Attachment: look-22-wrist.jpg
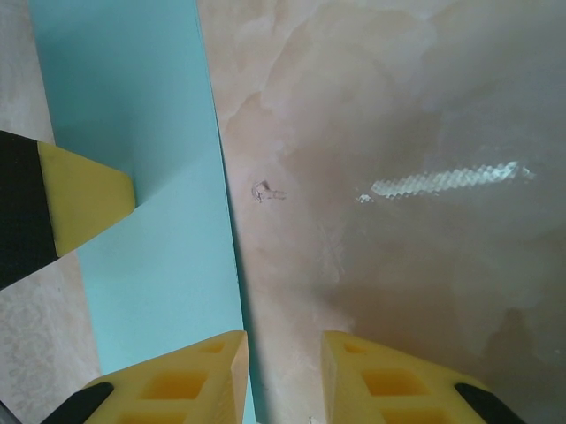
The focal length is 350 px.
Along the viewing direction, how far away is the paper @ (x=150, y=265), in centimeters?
16.5
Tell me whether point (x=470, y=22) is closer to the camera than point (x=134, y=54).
Yes
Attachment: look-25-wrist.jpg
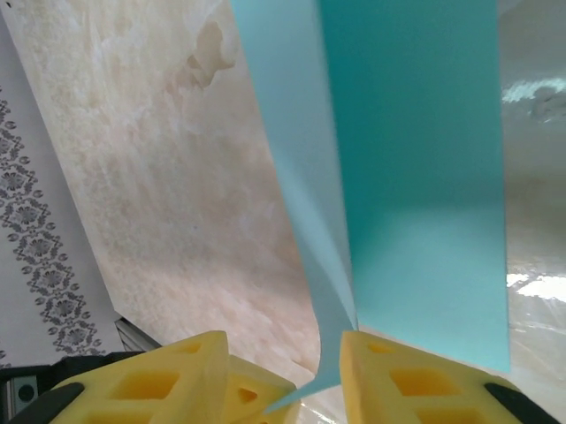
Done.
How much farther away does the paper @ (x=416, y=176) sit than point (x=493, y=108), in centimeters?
2.3
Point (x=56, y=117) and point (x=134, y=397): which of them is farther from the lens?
point (x=56, y=117)
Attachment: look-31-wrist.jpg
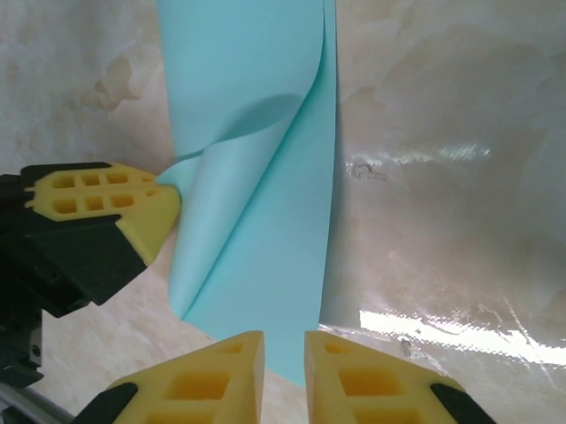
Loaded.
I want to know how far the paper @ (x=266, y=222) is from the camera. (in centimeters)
16.3
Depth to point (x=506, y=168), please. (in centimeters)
10.8
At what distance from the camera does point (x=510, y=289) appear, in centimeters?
11.4
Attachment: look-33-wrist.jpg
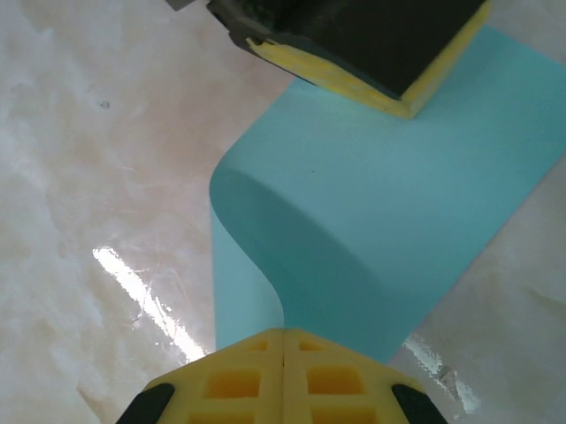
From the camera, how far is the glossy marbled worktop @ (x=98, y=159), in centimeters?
14.9
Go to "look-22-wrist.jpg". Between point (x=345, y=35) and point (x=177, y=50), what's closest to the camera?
point (x=345, y=35)
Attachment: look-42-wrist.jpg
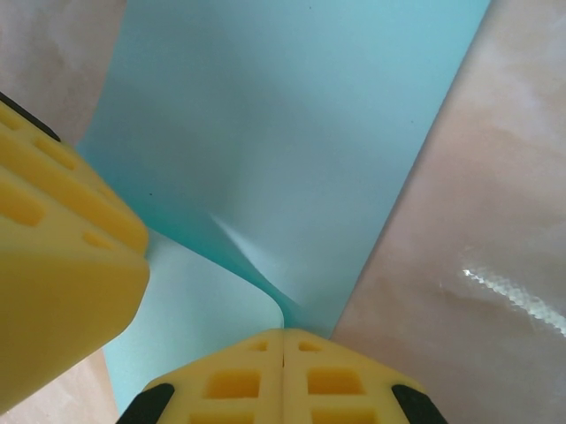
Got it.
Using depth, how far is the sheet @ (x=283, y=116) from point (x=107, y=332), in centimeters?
6.5
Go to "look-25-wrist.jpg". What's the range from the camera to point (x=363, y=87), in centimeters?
12.7
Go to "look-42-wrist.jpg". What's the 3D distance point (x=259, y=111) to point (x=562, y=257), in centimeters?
8.0
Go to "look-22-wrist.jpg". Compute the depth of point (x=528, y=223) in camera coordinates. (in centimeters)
6.8
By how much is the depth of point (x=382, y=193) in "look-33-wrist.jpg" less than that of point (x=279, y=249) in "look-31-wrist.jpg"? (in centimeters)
2.6
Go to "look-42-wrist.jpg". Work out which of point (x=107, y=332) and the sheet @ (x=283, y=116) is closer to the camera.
point (x=107, y=332)
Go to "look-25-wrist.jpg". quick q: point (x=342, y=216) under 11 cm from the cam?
No
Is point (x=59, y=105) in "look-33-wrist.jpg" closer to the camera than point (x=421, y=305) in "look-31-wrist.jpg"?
No
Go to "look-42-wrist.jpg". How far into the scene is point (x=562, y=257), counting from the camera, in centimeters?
7.6
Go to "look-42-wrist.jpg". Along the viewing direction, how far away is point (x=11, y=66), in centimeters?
12.1
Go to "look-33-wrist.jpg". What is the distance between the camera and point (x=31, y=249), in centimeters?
14.9
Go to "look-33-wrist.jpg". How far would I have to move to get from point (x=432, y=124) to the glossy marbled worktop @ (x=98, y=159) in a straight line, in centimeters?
13.9
